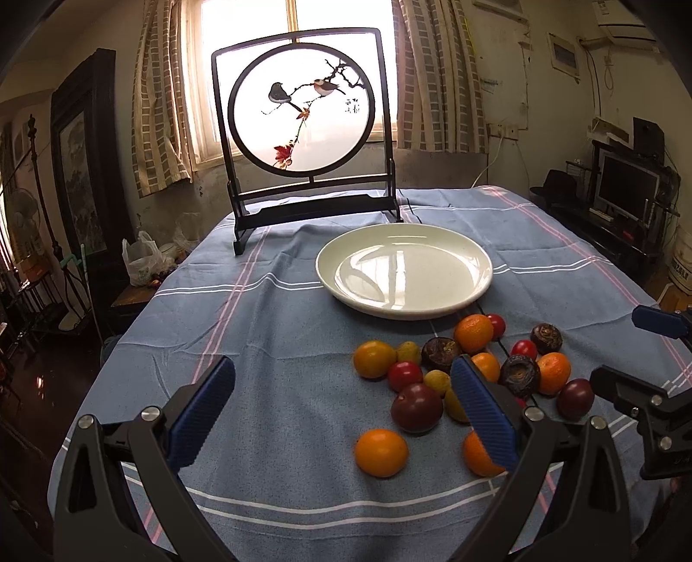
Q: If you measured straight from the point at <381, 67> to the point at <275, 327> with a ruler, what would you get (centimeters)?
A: 52.3 cm
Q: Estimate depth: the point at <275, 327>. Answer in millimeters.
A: 316 mm
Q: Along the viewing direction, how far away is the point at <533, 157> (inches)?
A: 41.7 in
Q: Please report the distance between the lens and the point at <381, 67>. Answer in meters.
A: 0.400 m
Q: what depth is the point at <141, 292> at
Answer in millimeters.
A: 993 mm
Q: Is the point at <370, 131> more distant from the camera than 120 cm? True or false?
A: false
